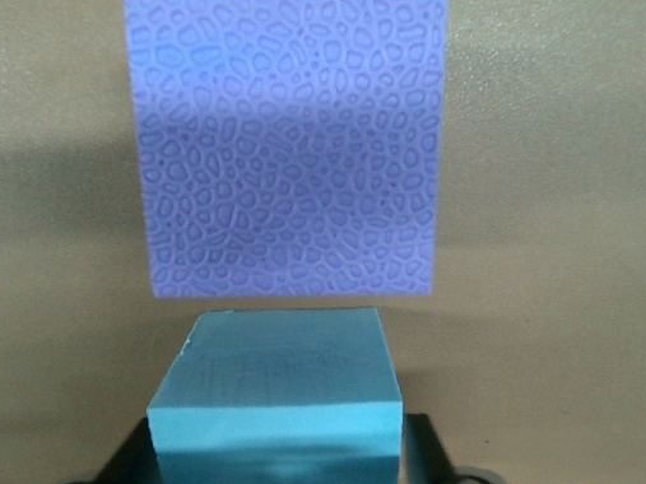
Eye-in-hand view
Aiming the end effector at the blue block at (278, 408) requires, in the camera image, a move up.
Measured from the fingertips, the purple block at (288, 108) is 0.113 m away.
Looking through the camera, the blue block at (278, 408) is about 0.115 m away.
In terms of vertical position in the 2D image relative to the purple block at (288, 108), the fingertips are further down.
